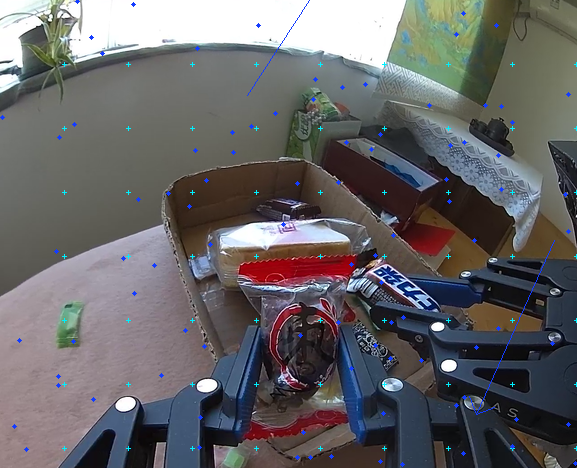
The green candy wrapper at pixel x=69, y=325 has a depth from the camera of 17.4 cm.
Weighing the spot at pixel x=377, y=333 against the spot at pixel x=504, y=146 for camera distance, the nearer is the spot at pixel x=377, y=333.
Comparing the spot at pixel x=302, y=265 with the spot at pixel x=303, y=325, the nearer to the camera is the spot at pixel x=303, y=325.
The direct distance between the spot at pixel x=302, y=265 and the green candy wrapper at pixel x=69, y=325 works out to 21.4 cm.
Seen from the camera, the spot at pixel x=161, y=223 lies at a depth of 71.5 cm.
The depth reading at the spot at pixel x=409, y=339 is 13.4 cm.
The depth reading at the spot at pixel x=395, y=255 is 23.2 cm.
